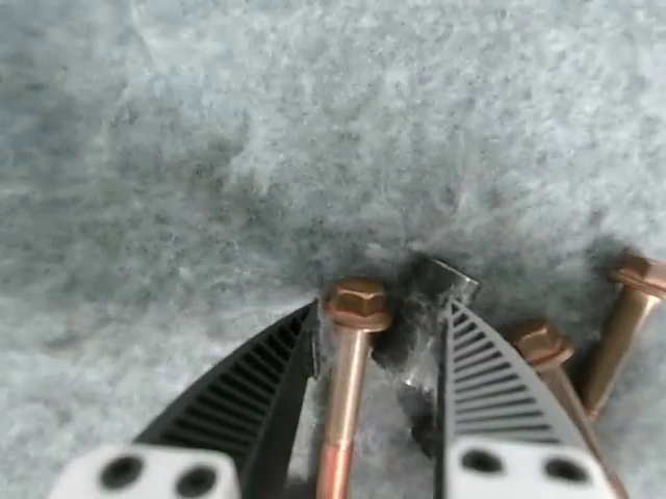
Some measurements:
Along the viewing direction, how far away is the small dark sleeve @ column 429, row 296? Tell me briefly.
12.7 centimeters.
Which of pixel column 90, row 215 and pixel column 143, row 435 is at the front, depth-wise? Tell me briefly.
Should be pixel column 143, row 435.
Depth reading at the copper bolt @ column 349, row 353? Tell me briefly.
Roughly 12.3 centimeters.
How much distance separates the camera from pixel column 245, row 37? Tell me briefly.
The camera is 11.9 centimeters from pixel column 245, row 37.
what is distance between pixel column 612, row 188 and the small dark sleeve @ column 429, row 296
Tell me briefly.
~5.8 centimeters
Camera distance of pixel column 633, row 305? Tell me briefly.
13.1 centimeters.
